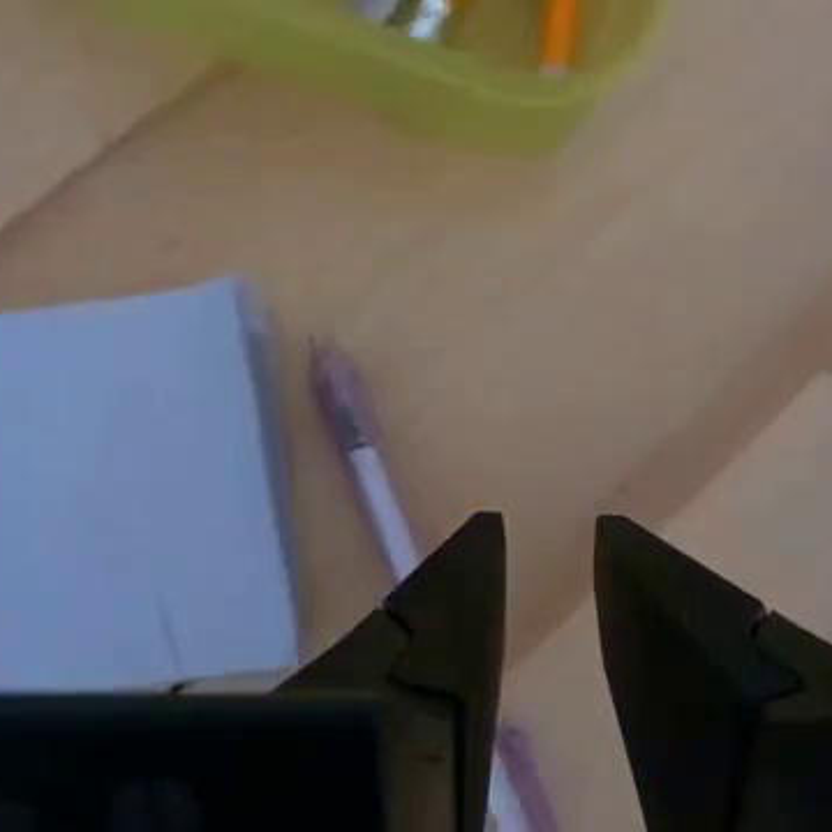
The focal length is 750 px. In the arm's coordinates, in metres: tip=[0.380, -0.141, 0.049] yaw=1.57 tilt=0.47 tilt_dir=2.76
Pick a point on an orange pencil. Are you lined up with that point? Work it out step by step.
Orange pencil: pixel (562, 54)
Where the gripper would land: (492, 531)
Error right in the image: about 0.014 m
Error up in the image: about 0.102 m
Image right, in the arm's axes = (cos(yaw), sin(yaw)) = (cos(1.57), sin(1.57)) = (0.001, 1.000)
Image up, in the arm's axes = (-sin(yaw), cos(yaw)) = (-1.000, 0.001)
Move = error right * image right + error up * image up = 0.014 * (0.001, 1.000) + 0.102 * (-1.000, 0.001) = (-0.102, 0.014) m
Goal = tip + move = (0.380, -0.141) + (-0.102, 0.014) = (0.278, -0.127) m
Distance to move = sqrt((-0.102)^2 + 0.014^2) = 0.103 m
Lined up (within 0.02 m)? 0.103 >= 0.02, so no
